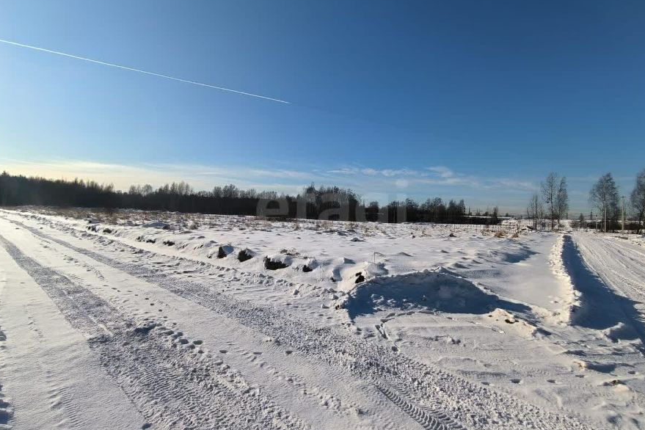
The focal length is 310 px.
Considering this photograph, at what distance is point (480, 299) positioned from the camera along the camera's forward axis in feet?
20.1

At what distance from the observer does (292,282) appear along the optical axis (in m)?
7.48

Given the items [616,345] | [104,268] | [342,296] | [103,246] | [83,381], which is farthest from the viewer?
[103,246]

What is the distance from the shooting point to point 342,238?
52.9 ft

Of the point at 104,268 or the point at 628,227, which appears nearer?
the point at 104,268

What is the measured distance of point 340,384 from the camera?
326 cm

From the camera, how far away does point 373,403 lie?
9.58 ft

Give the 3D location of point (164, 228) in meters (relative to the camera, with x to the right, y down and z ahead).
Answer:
(-9.34, 0.82, 18.59)

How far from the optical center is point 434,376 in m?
3.44

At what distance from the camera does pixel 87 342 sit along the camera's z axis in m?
4.16

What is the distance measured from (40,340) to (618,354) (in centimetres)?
776

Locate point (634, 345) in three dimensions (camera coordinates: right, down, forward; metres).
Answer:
(4.56, 1.91, 4.32)

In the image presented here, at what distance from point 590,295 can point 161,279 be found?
10122 mm

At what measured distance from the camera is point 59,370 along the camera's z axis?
3.44 meters

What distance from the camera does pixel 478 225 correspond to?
5337cm

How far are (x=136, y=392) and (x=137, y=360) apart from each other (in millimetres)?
713

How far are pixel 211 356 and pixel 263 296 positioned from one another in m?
2.66

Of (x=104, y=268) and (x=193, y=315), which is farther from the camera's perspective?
(x=104, y=268)

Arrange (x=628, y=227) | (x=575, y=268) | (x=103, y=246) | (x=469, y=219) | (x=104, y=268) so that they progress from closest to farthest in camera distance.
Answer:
1. (x=104, y=268)
2. (x=575, y=268)
3. (x=103, y=246)
4. (x=628, y=227)
5. (x=469, y=219)

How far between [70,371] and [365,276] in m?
5.05

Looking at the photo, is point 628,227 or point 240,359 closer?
point 240,359

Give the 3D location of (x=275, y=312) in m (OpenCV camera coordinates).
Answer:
(-0.82, 1.75, 5.49)

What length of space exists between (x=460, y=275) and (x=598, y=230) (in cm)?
6246
